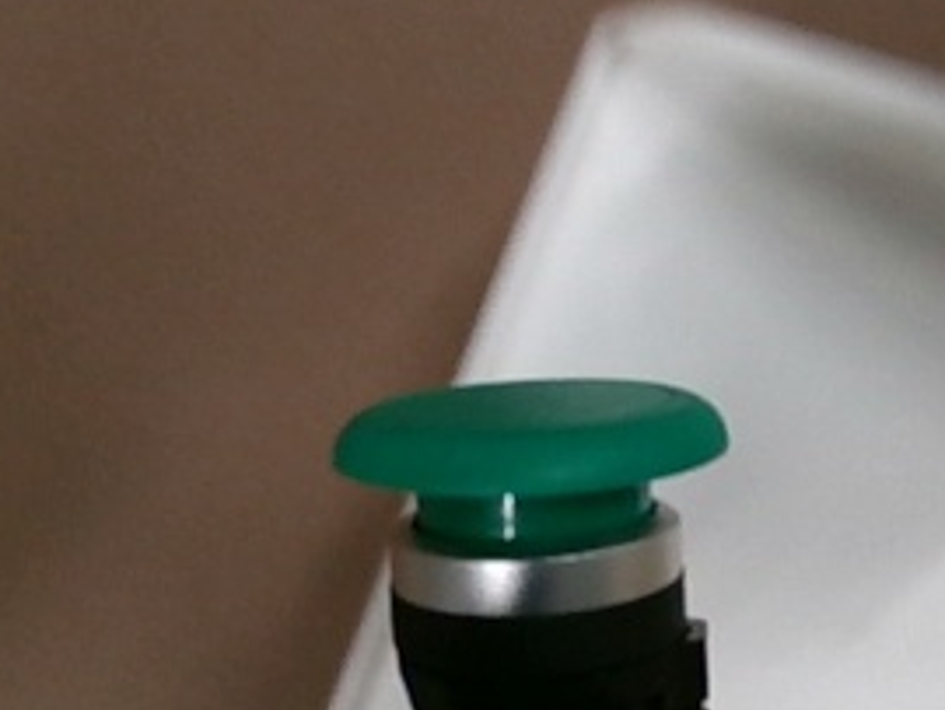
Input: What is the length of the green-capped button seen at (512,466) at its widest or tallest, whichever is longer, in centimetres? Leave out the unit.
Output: 3.6
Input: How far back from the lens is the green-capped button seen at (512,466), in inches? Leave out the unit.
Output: 5.1
